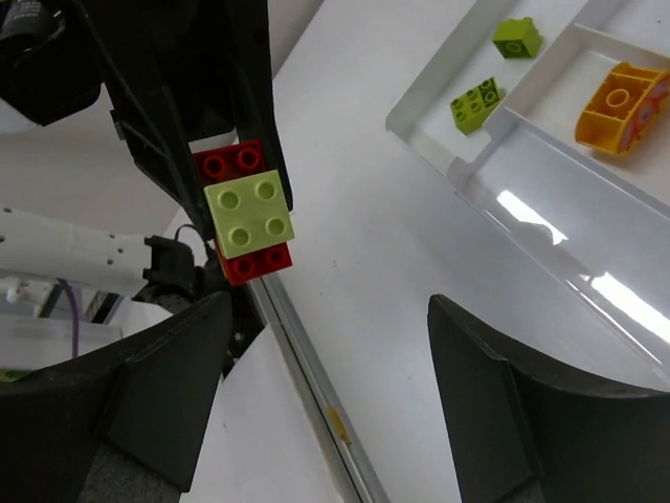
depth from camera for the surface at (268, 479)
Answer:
47.5 cm
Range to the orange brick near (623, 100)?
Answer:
28.6 cm
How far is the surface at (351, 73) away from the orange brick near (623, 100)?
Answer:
36.8 cm
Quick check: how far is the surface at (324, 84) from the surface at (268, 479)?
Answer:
53.4 cm
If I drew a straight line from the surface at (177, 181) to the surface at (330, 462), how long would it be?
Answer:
34.6 cm
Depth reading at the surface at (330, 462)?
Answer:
42.0 cm
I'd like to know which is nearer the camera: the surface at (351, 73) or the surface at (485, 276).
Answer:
the surface at (485, 276)
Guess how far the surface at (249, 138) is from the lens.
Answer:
22.1 cm
